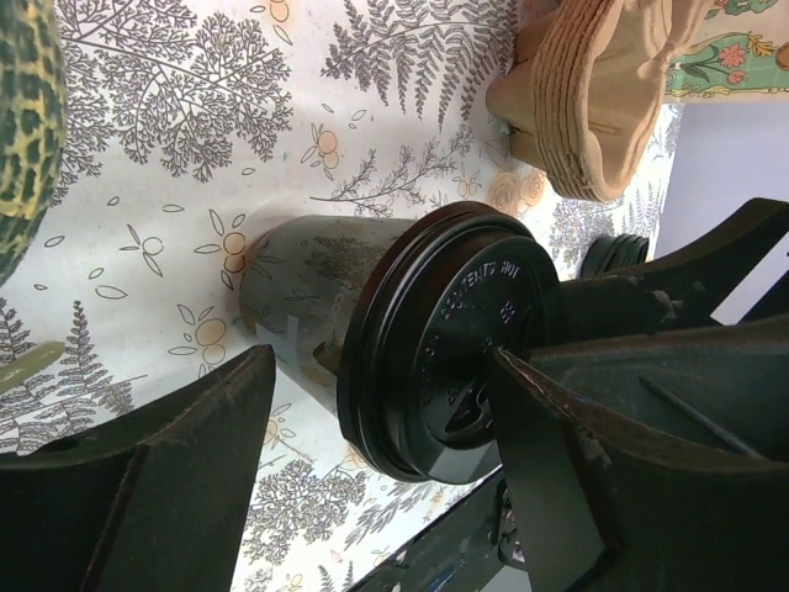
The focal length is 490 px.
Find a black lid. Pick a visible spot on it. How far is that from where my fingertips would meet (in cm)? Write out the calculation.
Where the fingertips would meet: pixel (380, 359), depth ≈ 14.9 cm
Black lid: pixel (466, 284), depth ≈ 13.0 cm
Forward = object depth - fingertip depth = 13.0 - 14.9 = -1.9 cm
Right of the fingertips ≈ 2.3 cm
Down from the fingertips ≈ -2.2 cm
Straight-line distance = √(forward² + right² + down²) = √((-1.9)² + 2.3² + (-2.2)²) = 3.7 cm
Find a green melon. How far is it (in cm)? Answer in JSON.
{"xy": [31, 58], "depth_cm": 6.2}
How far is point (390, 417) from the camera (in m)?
0.129
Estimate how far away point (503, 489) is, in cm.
44.3
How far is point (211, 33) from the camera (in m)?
0.165
